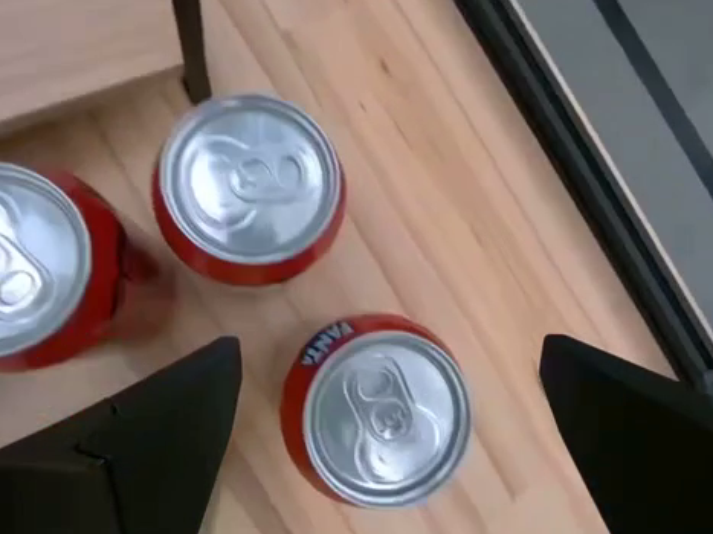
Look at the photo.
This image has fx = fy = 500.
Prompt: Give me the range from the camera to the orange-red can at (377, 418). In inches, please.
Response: 5.8

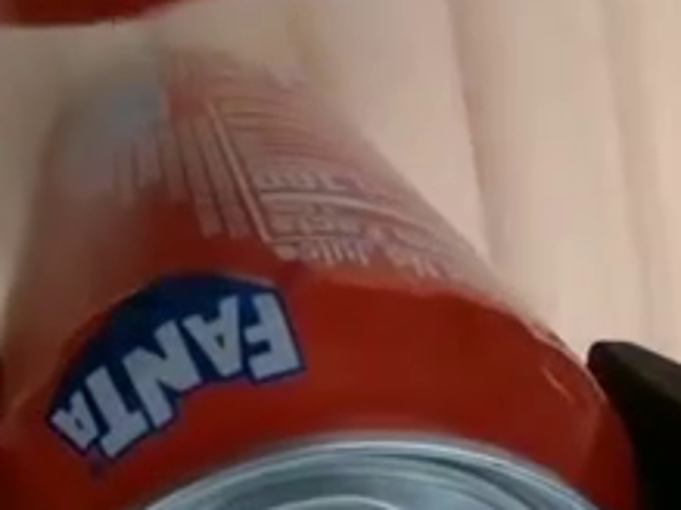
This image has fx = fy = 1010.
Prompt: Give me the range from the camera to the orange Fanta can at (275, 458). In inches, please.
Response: 2.7

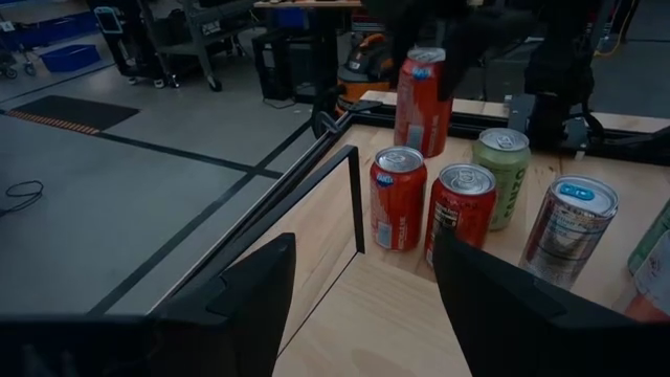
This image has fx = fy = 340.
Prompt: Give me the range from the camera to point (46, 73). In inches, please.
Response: 165.5

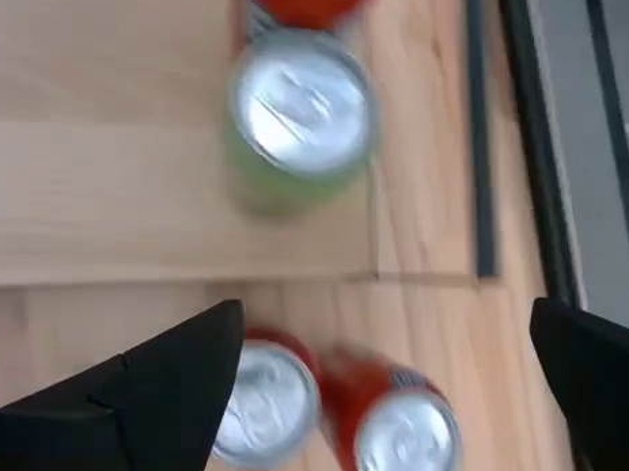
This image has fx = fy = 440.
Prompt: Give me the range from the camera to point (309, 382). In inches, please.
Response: 7.9

